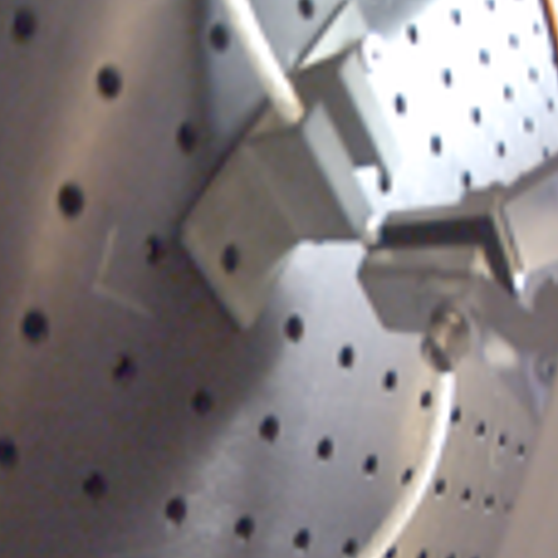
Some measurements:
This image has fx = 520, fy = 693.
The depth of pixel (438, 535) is 21.4cm.
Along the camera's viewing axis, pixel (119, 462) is 12.7cm out.
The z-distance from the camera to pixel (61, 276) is 11.7cm.
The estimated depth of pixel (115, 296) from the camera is 12.5cm.
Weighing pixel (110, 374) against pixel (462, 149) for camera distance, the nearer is pixel (110, 374).
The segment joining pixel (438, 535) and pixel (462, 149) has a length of 13.0cm.
